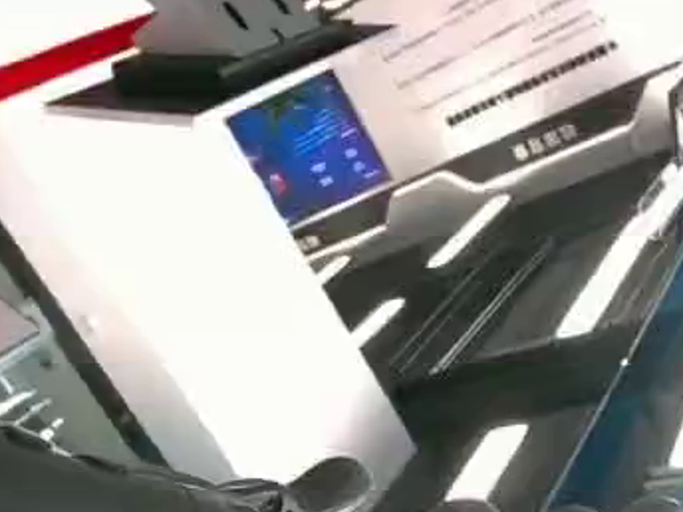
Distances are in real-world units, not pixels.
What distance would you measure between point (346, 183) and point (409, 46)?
1.080 m

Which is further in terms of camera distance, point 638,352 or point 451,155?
point 451,155

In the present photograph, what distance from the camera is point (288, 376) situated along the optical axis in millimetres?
3549

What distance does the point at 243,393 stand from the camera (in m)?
3.372

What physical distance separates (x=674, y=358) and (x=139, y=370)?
6.654 ft

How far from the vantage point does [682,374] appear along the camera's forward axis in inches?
120.87

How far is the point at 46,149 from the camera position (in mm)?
3123

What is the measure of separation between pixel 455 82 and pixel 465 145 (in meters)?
0.462

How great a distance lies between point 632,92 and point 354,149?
2056 mm

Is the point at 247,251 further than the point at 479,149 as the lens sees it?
No

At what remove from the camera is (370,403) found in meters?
3.786

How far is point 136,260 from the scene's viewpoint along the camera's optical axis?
323.4 centimetres

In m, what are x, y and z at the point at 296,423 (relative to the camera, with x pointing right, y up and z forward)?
(-0.169, -0.683, 3.502)

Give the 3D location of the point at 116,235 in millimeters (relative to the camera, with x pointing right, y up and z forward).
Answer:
(-782, 68, 3205)

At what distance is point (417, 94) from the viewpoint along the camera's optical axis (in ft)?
20.601

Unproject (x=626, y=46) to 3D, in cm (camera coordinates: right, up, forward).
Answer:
(191.0, 140.6, 559.1)

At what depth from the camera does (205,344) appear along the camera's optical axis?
3.327 meters

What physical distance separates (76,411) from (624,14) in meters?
4.137

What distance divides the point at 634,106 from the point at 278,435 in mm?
3547

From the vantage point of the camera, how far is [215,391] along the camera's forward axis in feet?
10.810

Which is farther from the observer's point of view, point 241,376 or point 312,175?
point 312,175
